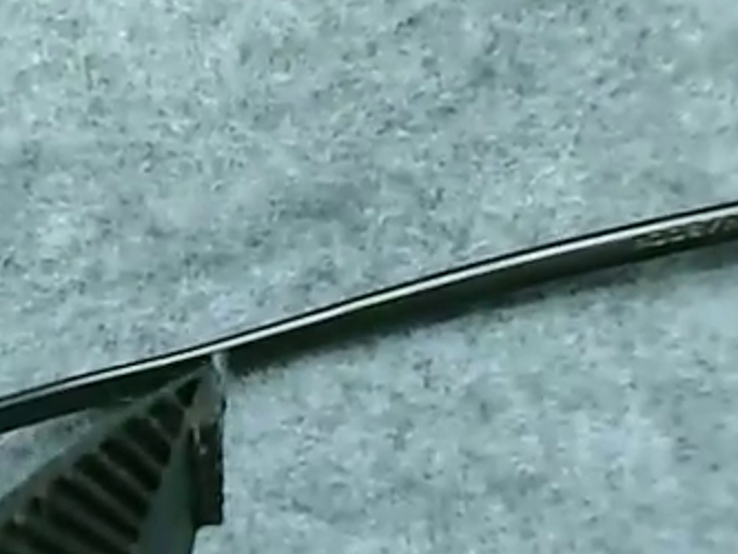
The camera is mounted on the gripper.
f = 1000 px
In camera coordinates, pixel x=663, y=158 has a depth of 14 cm.
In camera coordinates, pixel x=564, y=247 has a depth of 14 cm.
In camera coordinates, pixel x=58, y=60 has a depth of 14 cm.
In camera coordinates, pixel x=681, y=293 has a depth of 14 cm.
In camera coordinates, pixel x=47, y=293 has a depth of 14 cm.
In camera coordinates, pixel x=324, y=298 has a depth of 14 cm.
